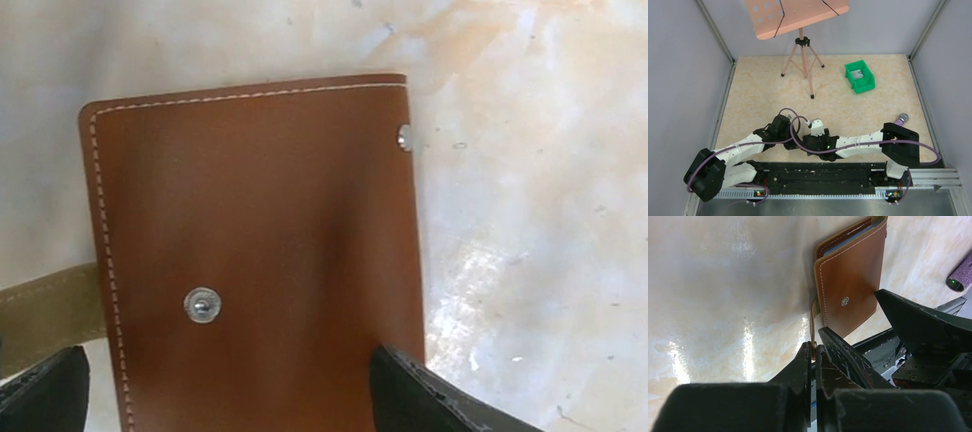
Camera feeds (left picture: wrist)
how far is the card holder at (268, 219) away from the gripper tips The gap is 3.6 cm.
